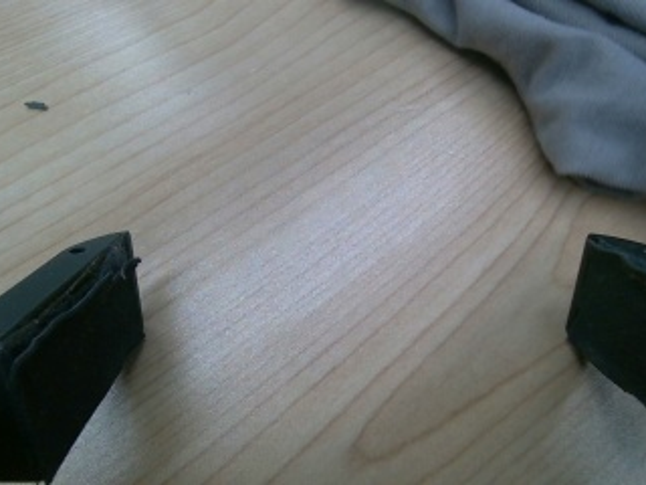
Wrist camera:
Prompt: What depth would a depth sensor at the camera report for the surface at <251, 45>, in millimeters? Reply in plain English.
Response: Somewhere near 131 millimeters.

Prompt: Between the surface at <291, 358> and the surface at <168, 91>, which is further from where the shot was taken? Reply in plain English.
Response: The surface at <168, 91>, I'd say.

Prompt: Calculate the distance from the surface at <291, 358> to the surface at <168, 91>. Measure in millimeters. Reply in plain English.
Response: approx 83 millimeters

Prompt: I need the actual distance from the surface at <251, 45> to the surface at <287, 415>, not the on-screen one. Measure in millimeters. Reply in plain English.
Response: Roughly 104 millimeters in a straight line.

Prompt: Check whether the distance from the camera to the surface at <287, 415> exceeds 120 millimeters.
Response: nope

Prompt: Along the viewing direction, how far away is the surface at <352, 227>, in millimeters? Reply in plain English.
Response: That's 107 millimeters.

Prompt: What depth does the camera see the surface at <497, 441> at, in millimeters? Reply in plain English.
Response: About 88 millimeters.

